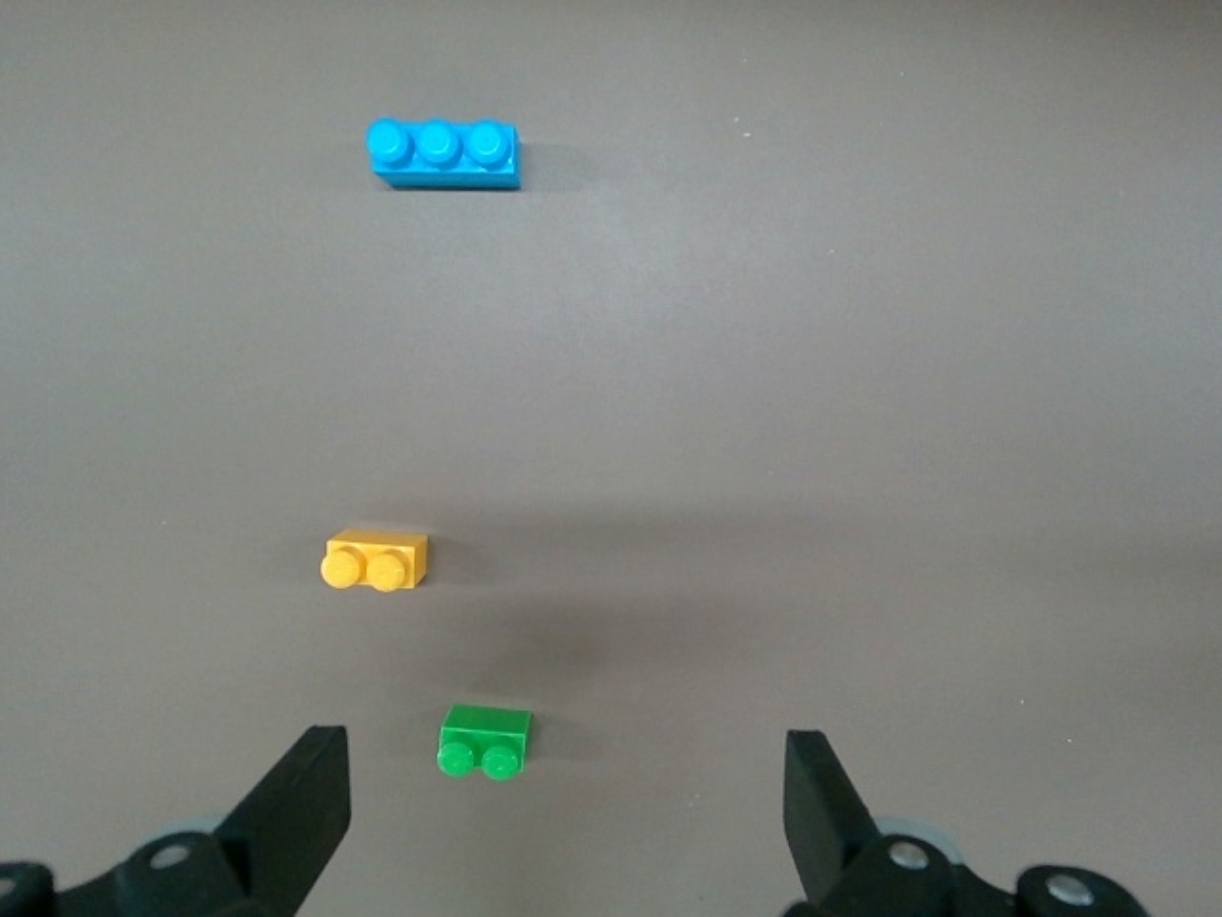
Prompt: What camera-frame translation would place the green two-stud brick near (482, 736) exactly where the block near (413, 153) is (left/right, up/down, forward/back)?
Response: Left: 32 millimetres; up: 400 millimetres; back: 68 millimetres.

Prompt: The green two-stud brick near (482, 736) narrower than 140 millimetres? True or false?
Response: True.

